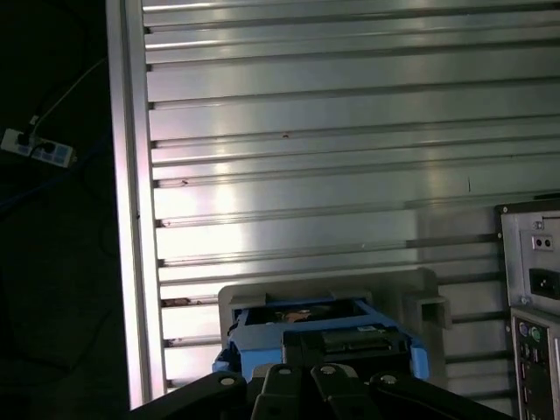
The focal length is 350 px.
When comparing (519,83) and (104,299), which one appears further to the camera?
(104,299)

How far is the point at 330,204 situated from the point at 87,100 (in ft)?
3.767

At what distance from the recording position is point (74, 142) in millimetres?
1164

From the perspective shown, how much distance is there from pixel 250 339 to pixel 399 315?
0.196m

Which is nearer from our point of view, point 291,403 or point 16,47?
point 291,403

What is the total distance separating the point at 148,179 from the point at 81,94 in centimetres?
105.8

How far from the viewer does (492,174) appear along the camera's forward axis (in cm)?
35.4

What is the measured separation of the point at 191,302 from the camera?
0.349 meters

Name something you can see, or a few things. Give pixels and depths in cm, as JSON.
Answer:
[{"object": "disk", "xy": [262, 336], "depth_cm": 20.9}]

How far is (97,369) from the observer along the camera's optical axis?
1147 mm

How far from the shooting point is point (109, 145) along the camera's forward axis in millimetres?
1168

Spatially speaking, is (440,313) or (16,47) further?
(16,47)

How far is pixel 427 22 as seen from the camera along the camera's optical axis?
1.177 ft

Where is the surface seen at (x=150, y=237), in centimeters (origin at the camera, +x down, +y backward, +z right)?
(2.2, -34.6, -12.9)

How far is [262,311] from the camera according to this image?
29.7 cm

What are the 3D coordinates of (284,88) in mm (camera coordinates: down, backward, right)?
(-129, -355, 6)

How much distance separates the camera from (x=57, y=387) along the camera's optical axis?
1142mm

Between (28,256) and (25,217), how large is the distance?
132mm
